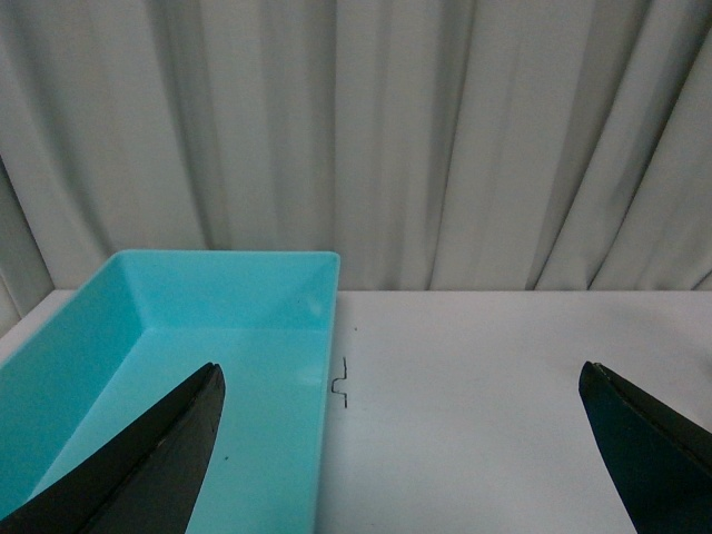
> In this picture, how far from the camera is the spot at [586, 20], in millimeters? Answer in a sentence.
The spot at [586, 20] appears at a camera distance of 416 millimeters.
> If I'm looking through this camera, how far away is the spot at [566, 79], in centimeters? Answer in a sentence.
In this image, the depth of the spot at [566, 79] is roughly 44.1 centimeters.
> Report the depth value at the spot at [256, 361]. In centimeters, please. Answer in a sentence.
The camera sees the spot at [256, 361] at a depth of 48.2 centimeters.
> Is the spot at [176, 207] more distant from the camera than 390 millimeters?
yes
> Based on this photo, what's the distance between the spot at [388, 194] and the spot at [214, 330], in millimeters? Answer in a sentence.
The estimated distance from the spot at [214, 330] to the spot at [388, 194] is 261 millimeters.
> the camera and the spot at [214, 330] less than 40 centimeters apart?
no
